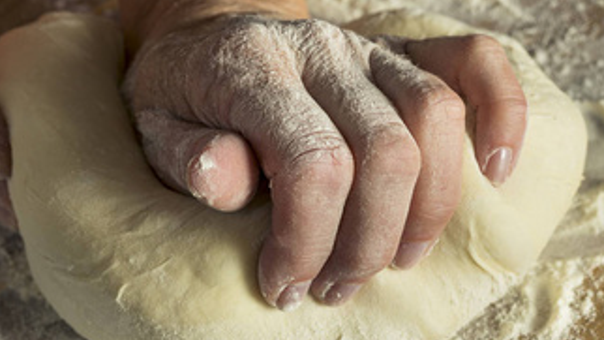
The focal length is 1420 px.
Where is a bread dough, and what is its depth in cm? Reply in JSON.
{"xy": [209, 254], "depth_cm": 48.5}
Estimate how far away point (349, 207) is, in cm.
46.3
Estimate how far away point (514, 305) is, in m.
0.52
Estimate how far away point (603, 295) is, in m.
0.53
